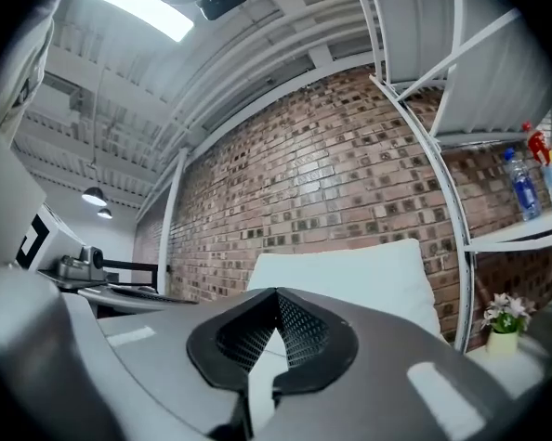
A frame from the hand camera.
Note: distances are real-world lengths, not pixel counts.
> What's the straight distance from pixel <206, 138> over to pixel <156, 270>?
about 191.6 cm
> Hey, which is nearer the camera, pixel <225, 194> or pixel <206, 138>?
pixel <225, 194>
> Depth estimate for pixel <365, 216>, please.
about 51.6 cm
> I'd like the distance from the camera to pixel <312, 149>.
about 72.8 cm
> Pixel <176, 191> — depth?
about 151.1 cm
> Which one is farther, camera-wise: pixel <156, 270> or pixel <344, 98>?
pixel <156, 270>
